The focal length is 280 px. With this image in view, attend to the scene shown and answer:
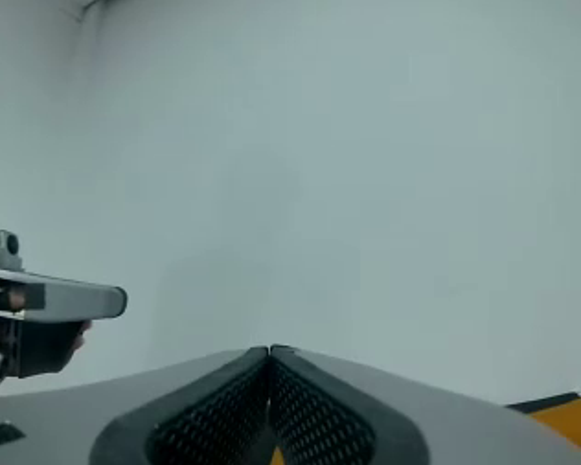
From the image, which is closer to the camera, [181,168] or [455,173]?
[455,173]

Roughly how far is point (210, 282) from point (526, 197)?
3.505 ft

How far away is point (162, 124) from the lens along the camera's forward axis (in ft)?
3.41

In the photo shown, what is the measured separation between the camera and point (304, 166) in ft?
2.91

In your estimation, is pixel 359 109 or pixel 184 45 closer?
pixel 359 109

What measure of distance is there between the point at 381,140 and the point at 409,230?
292 mm

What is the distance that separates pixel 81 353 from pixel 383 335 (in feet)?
4.50

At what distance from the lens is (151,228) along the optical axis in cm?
103.0

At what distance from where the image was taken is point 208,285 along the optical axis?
95.9cm

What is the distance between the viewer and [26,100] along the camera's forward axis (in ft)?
3.16

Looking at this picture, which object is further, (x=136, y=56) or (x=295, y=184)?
(x=136, y=56)

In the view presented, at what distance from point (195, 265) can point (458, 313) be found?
877mm

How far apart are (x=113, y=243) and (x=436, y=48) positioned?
1.48 m

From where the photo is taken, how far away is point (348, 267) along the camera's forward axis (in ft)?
2.77

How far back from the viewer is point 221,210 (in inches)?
37.66

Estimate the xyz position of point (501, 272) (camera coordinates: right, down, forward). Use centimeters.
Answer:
(62.5, 13.0, 72.4)

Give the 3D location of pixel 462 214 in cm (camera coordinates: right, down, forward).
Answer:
(51.2, -4.7, 76.0)

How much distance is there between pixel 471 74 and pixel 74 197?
178.3 cm

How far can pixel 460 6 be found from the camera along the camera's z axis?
743 millimetres

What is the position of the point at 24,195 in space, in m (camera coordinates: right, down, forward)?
(-1.252, -0.148, 0.984)

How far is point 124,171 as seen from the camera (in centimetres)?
108.2
